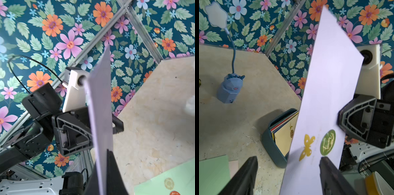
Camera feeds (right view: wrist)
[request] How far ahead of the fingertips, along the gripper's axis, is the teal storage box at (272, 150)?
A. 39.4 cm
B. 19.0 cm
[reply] B. 19.0 cm
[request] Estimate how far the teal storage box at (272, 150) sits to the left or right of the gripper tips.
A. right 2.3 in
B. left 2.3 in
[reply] B. left 2.3 in
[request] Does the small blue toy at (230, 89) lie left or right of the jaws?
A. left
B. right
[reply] A. left
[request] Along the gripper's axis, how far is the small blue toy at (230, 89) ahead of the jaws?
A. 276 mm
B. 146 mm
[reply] A. 276 mm
